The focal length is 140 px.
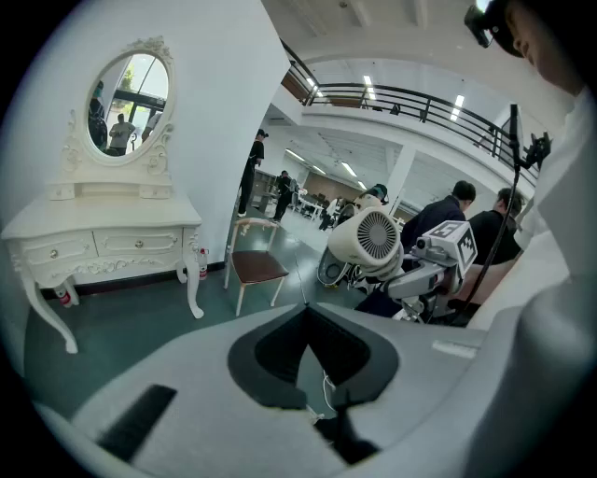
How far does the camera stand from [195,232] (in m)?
0.613

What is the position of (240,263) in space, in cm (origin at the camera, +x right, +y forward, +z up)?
(-44.9, 98.4, -19.1)

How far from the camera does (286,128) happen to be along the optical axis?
3.403 meters

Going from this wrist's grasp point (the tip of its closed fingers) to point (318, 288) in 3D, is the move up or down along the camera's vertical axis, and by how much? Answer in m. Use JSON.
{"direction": "down", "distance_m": 0.602}

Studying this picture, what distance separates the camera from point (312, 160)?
4.540 meters

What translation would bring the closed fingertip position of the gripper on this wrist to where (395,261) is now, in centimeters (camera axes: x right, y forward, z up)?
(11.0, 4.8, 2.3)

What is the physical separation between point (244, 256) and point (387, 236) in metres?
1.100

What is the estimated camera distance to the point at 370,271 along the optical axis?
16.3 cm

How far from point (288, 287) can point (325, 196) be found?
171.50 inches

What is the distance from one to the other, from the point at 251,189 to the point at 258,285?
6.603 feet

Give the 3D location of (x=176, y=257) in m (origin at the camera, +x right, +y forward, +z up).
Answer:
(-0.626, 0.573, -0.098)

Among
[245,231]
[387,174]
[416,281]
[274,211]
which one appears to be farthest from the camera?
[274,211]

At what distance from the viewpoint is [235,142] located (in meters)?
0.876

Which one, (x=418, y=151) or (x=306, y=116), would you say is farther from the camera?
(x=306, y=116)

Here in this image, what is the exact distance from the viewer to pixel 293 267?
198.2cm

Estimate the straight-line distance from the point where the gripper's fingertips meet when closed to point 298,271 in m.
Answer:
1.892

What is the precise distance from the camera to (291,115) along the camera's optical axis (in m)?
2.396

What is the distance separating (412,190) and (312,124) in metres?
2.938

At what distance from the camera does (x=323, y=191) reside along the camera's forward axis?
204.45 inches

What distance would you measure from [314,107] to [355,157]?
1822 millimetres

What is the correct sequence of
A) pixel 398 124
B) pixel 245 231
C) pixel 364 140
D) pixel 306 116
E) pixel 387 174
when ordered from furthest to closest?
pixel 387 174 → pixel 306 116 → pixel 364 140 → pixel 398 124 → pixel 245 231

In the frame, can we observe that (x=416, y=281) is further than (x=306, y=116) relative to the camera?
No

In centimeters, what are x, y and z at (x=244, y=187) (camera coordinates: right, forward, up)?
(-109.3, 255.1, 98.7)

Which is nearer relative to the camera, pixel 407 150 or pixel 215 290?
pixel 215 290

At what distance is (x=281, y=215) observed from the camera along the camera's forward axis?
14.052 feet

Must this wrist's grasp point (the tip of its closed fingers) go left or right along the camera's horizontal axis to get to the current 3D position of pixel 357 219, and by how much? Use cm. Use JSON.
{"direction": "right", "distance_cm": 5.4}

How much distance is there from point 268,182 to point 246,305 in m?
4.144
